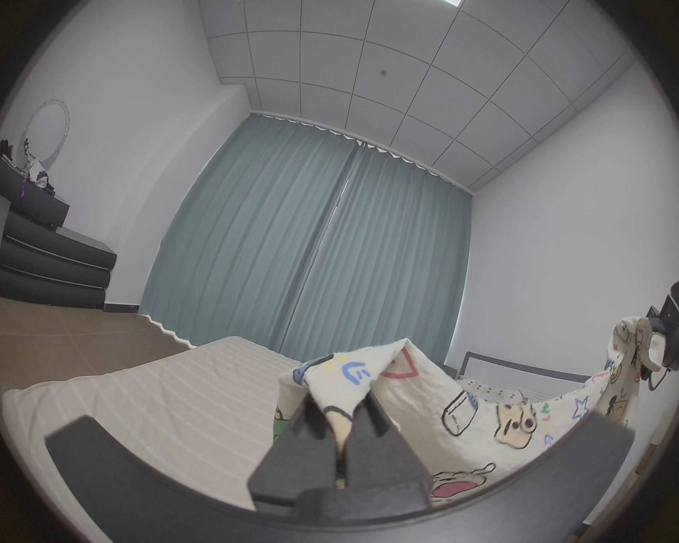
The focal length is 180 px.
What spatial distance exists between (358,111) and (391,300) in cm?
211.1

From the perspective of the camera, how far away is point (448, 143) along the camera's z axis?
63.51 inches

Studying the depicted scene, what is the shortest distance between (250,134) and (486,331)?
3.410 m

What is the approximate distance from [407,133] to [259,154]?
1.743 meters

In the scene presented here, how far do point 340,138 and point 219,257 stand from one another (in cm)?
198.8

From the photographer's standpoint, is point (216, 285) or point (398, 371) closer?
point (398, 371)

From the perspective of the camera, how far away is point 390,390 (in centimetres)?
8.6

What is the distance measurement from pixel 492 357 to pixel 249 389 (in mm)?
1744

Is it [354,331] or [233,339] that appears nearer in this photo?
[233,339]

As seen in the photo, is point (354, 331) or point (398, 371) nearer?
point (398, 371)

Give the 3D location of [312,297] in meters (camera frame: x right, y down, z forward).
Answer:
(-0.228, 0.240, 1.623)

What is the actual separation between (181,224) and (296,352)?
179.8 centimetres

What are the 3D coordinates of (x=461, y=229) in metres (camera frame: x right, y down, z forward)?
(1.543, -0.523, 1.997)

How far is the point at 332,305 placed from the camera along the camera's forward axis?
1632mm

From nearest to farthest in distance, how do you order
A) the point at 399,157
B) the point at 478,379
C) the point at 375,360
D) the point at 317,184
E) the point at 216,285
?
the point at 375,360
the point at 478,379
the point at 216,285
the point at 317,184
the point at 399,157

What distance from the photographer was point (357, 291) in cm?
168.7

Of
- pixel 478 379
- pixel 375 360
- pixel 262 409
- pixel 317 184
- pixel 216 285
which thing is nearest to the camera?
pixel 375 360

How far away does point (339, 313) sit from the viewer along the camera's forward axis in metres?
1.628

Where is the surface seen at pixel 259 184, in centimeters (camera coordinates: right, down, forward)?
(-84.5, -92.9, 175.2)

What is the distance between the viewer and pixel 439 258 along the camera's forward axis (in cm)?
187.7

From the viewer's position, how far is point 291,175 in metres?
1.815

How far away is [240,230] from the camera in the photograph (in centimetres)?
164.6

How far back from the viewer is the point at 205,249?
5.156ft
